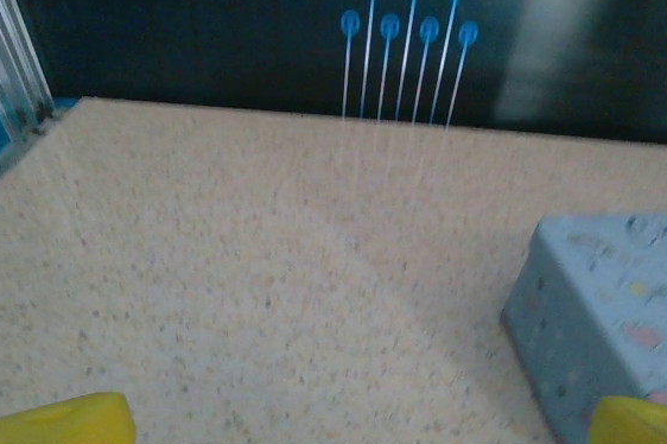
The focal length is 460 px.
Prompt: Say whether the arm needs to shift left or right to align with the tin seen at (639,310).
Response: right

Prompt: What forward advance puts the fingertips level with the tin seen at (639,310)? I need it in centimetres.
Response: 10 centimetres

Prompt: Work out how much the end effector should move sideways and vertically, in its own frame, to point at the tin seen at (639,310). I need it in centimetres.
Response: right 12 centimetres and down 4 centimetres

